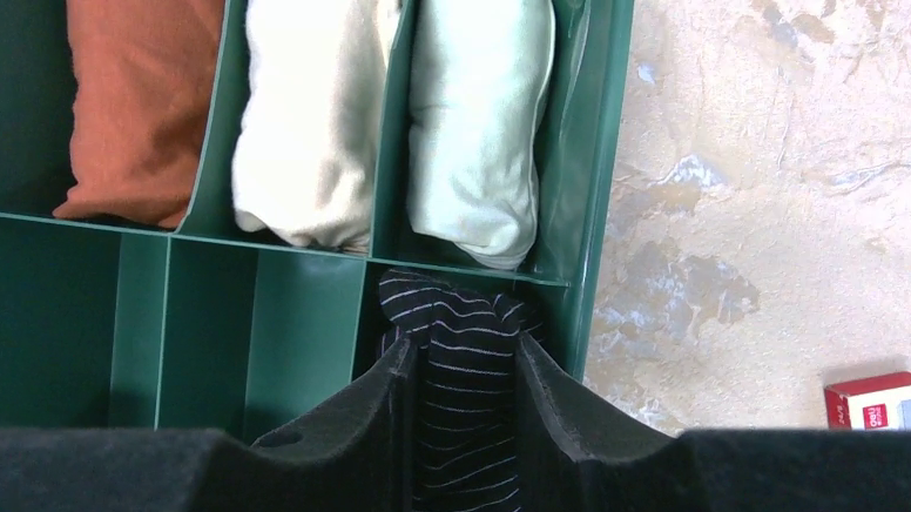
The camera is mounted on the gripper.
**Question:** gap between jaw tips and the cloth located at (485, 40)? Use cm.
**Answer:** 10.1

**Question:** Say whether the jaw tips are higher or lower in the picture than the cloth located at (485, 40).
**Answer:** lower

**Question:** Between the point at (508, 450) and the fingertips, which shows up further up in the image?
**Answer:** the fingertips

